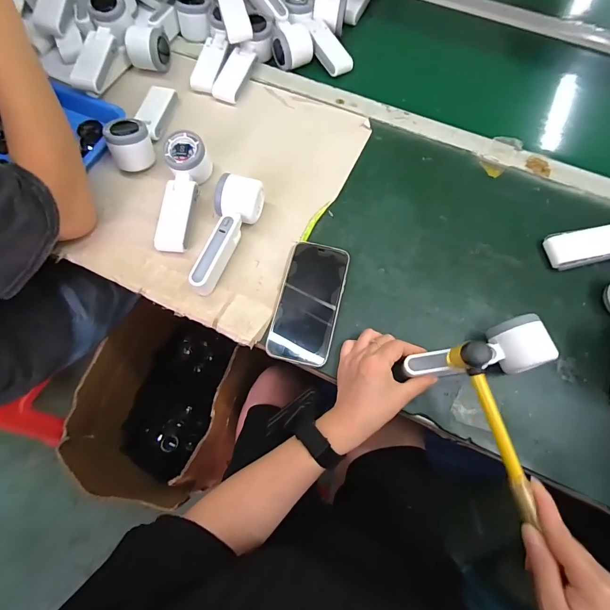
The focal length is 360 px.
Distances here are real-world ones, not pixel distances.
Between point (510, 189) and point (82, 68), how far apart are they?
2.207ft

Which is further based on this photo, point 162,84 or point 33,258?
point 162,84

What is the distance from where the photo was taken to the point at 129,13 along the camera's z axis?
1.914ft

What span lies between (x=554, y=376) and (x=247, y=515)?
0.387 m

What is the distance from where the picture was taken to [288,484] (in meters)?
0.379

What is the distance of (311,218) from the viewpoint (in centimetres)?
50.2

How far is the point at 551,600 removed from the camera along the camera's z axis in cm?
27.6

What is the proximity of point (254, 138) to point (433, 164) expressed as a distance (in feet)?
0.924

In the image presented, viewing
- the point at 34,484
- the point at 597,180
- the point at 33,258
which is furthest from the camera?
the point at 34,484

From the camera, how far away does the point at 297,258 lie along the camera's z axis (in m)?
0.472

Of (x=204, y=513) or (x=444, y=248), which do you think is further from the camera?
(x=444, y=248)

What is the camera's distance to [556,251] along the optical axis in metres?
0.468

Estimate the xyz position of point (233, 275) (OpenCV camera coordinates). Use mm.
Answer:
(-95, -40, 471)

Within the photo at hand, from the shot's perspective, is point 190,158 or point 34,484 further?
point 34,484

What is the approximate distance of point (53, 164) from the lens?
1.364ft

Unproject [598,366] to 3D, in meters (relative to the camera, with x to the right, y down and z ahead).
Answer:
(0.349, 0.074, 0.423)

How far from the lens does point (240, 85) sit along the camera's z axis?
1.919 ft

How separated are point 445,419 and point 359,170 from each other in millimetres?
365

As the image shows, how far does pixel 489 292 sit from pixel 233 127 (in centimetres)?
45.6

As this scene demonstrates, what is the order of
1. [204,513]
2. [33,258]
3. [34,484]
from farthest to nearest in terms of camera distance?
[34,484], [33,258], [204,513]

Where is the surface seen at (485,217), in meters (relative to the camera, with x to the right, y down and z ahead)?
(0.257, -0.125, 0.507)

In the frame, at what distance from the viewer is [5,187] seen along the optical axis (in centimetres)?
38.0

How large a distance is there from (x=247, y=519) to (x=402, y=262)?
355 millimetres
